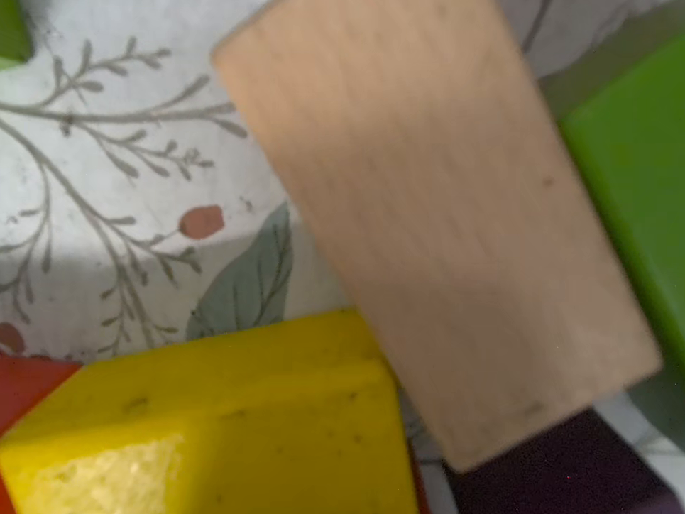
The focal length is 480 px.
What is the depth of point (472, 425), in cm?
6.3
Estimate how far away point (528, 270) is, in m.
0.058
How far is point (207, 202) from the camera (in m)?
0.087
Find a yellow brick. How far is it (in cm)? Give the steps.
Location: (212, 461)
Edge pixels: (12, 499), (401, 426)
Apparent size = √((401 − 12)² + (499 − 426)²) = 396 px
True size ≈ 5.8 cm
Distance from the camera = focal length × true size / apparent size = 480 × 5.8 / 396 = 7.0 cm
